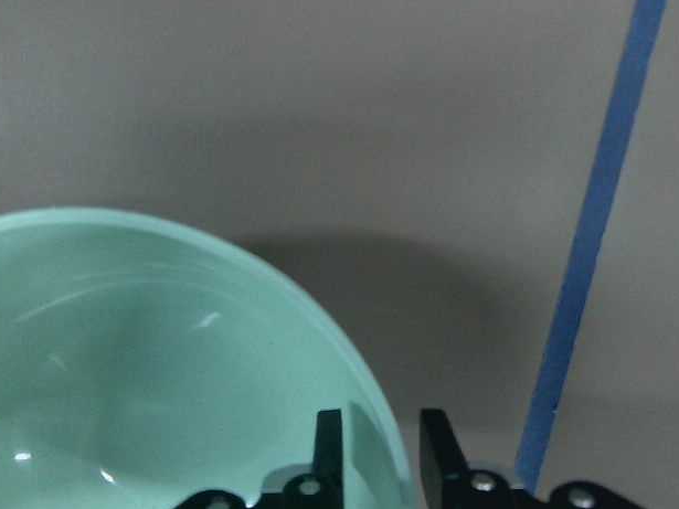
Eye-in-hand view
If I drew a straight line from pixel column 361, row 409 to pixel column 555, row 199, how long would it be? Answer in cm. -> 9.7
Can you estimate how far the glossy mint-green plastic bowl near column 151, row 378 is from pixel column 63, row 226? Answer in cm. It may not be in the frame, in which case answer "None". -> 6.3
